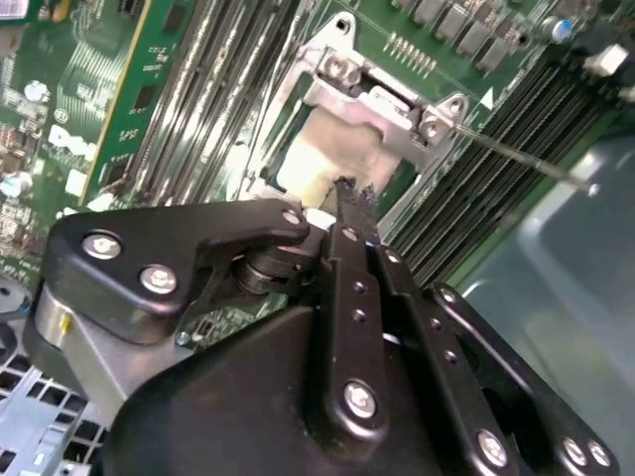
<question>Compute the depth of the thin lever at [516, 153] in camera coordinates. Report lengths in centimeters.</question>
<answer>About 16.8 cm.</answer>
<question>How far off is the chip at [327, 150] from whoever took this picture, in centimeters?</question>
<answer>About 16.3 cm.</answer>
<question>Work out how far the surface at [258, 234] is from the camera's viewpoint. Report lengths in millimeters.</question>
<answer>About 100 mm.</answer>
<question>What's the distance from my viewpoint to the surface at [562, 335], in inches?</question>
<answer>About 5.8 in.</answer>
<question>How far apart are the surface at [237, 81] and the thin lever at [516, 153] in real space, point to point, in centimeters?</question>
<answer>About 12.0 cm.</answer>
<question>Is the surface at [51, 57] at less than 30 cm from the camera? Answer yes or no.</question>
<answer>Yes.</answer>
